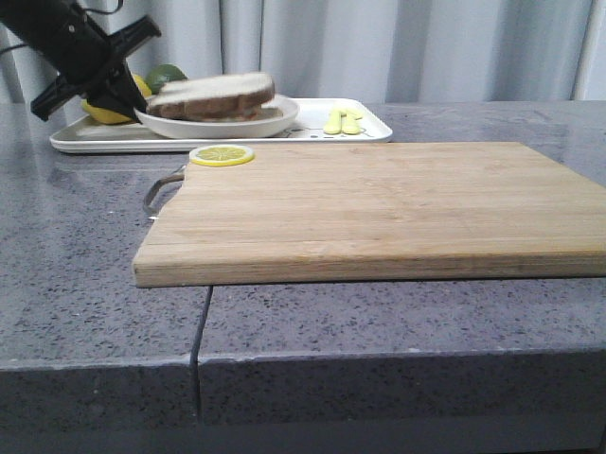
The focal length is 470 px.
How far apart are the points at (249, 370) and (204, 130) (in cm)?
33.0
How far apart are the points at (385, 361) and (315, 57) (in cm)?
72.5
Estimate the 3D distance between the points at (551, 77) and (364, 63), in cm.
32.2
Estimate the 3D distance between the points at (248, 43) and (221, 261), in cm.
59.3
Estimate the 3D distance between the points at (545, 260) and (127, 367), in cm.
22.4
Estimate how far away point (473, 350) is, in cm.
21.0
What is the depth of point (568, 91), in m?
0.820
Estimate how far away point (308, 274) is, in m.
0.257
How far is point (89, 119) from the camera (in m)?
0.599
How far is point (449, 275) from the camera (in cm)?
26.1
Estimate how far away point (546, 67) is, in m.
0.806
